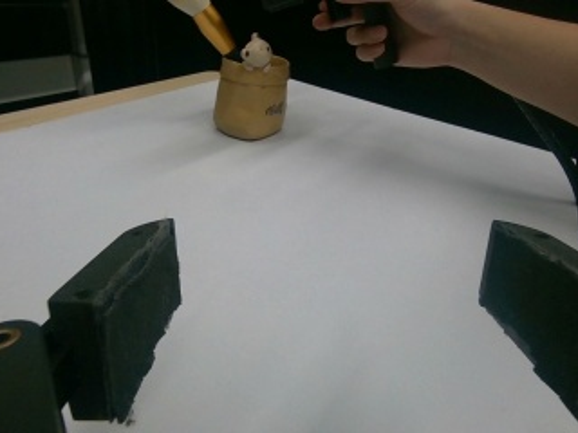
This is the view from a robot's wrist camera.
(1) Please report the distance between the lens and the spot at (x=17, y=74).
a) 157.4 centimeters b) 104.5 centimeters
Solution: a
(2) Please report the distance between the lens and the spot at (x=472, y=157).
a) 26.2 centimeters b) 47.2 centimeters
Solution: b
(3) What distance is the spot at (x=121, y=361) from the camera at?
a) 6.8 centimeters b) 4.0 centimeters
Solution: a
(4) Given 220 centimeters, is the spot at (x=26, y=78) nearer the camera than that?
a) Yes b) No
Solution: a
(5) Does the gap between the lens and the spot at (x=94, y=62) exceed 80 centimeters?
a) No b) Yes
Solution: b
